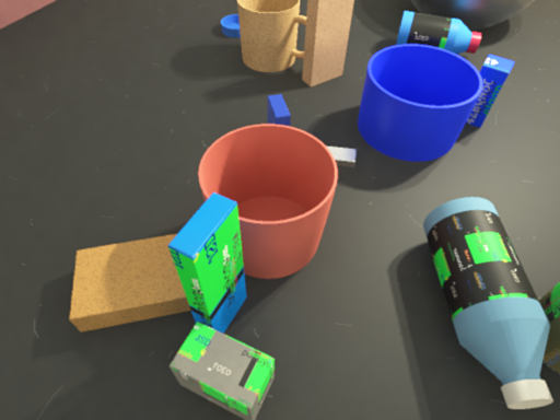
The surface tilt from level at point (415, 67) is 89 degrees.
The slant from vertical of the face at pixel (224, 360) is 90 degrees.
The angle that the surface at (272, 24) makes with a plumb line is 1 degree.
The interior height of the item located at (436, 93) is 0.079 meters.
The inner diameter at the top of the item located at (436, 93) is 0.126 meters.
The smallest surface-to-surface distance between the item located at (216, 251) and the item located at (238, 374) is 0.005 meters.
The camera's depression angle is 51 degrees.
